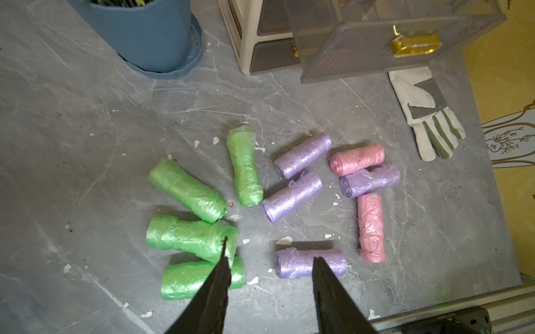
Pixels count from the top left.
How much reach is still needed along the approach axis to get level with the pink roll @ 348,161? around 221 mm
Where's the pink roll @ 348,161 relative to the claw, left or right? right
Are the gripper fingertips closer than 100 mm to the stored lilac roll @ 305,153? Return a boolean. false
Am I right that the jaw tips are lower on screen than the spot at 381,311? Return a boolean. false
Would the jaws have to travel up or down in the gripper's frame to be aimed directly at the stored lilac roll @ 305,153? down
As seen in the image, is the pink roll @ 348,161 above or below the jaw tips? above
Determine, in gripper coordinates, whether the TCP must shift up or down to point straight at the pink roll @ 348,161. down
